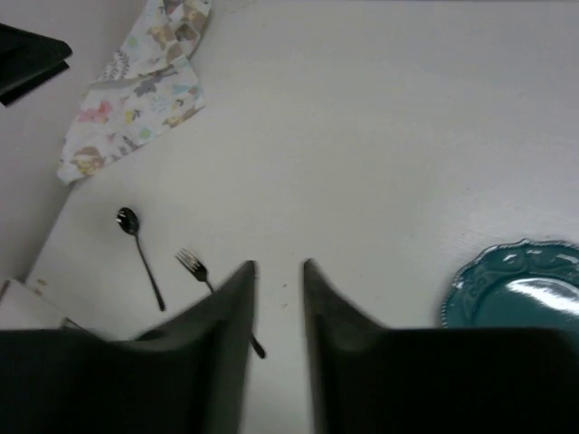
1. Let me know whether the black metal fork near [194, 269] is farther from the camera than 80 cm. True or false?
False.
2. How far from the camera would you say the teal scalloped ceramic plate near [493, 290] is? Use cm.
Somewhere near 39.8 cm.
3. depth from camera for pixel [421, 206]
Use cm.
Somewhere near 46.1 cm.
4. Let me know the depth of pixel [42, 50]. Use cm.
The depth is 32.3 cm.
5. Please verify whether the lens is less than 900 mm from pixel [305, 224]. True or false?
True.
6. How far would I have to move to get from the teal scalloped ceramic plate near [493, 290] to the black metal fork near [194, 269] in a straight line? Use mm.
About 413 mm.
